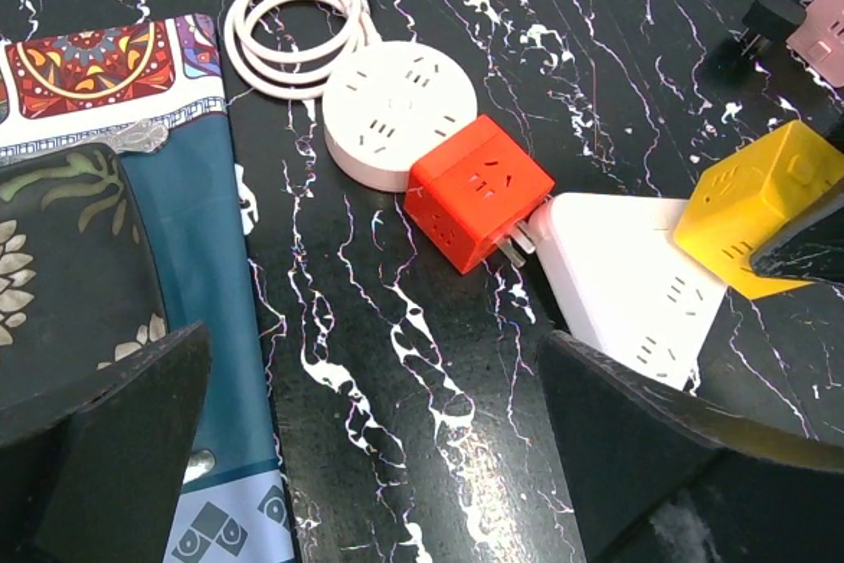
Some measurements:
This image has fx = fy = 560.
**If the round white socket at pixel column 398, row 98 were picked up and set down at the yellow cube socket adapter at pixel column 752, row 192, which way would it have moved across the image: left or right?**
right

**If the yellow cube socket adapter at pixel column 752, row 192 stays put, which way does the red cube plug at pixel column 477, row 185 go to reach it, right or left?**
right

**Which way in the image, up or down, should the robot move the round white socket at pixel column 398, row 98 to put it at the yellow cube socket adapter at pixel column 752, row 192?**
down

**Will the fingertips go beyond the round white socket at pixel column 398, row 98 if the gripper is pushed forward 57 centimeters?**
yes

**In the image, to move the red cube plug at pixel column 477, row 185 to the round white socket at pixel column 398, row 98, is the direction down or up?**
up

